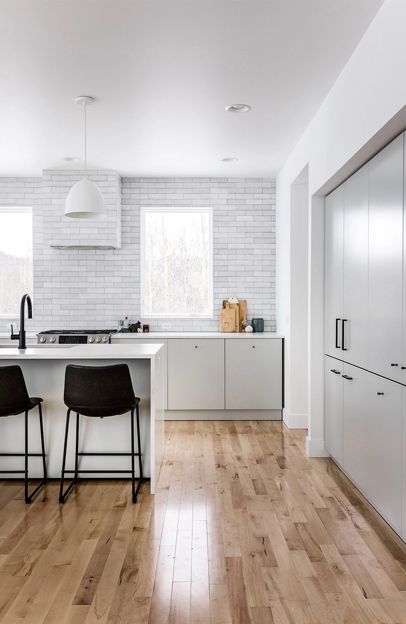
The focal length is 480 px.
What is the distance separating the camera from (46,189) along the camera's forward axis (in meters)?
5.71

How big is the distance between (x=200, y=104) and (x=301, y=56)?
0.97 meters

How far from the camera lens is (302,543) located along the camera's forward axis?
2635 millimetres

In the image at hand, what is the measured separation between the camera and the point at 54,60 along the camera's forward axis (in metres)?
3.10

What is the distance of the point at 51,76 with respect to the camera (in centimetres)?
332

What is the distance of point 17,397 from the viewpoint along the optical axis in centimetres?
321

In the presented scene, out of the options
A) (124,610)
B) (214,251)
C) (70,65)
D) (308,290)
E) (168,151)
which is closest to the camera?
(124,610)

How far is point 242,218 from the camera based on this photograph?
19.9ft

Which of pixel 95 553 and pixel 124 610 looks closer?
pixel 124 610

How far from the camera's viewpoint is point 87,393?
318 centimetres

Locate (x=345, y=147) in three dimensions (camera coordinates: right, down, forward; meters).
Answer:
(0.92, -1.06, 3.12)

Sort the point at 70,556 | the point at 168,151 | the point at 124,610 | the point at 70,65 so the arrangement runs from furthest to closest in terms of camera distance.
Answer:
1. the point at 168,151
2. the point at 70,65
3. the point at 70,556
4. the point at 124,610

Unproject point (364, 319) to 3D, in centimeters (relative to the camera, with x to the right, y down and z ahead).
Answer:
(102, 5, 307)

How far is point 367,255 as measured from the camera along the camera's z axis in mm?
2990

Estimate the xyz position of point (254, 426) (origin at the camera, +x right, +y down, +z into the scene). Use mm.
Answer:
(563, 1245, 5258)

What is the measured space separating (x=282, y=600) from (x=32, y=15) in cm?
316

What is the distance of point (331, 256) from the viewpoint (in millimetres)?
3811

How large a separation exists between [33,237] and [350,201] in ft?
13.7

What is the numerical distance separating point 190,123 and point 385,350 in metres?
2.61

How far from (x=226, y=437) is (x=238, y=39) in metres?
3.48

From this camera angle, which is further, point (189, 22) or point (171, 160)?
point (171, 160)

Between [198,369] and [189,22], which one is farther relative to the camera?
[198,369]

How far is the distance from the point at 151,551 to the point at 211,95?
308cm
